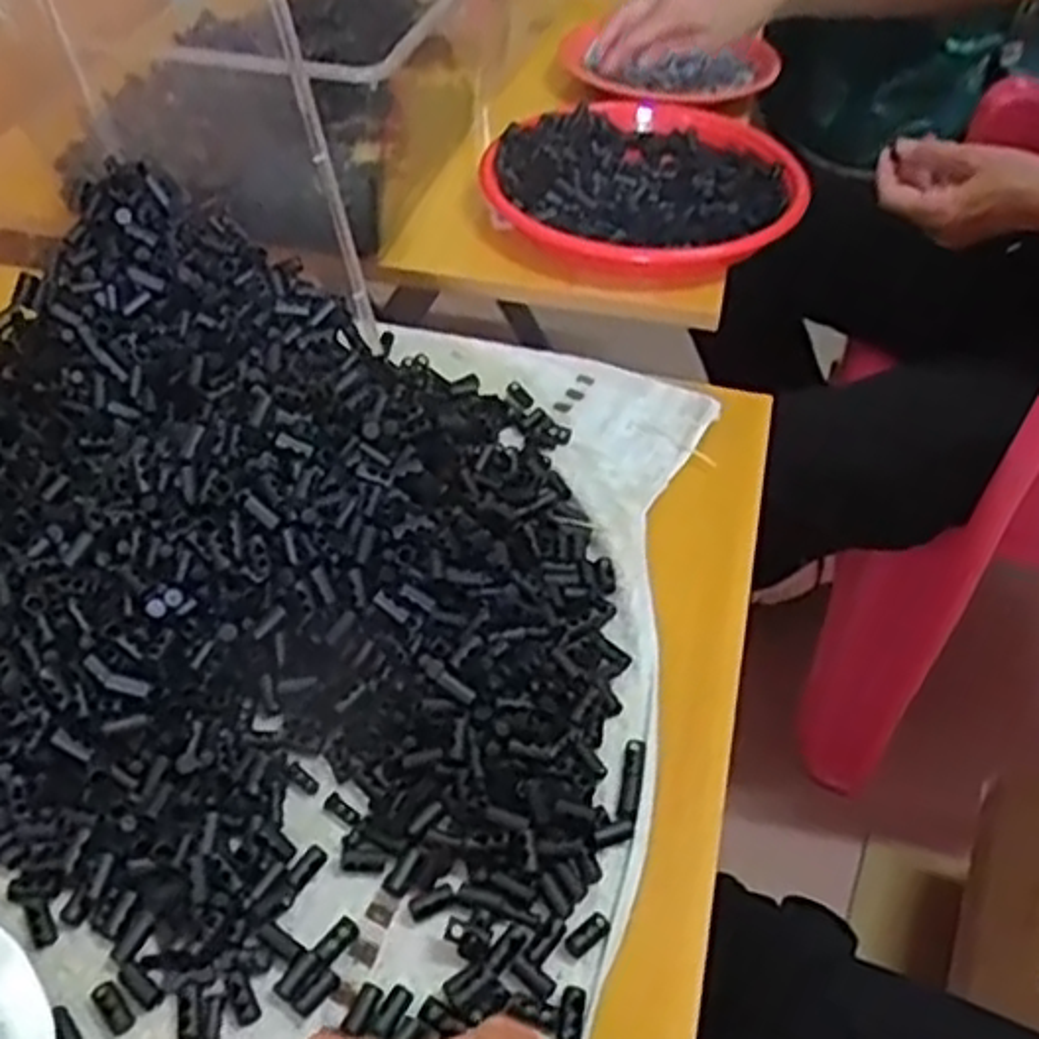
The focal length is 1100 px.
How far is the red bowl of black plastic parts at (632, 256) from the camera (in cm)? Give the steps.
Edge pixels: (483, 156), (799, 222)
True size ≈ 24.8 cm
Size in pixels = √((799 - 483)² + (222 - 156)²) = 323 px
Depth = focal length × true size / size in pixels = 1100 × 24.8 / 323 = 84.5 cm
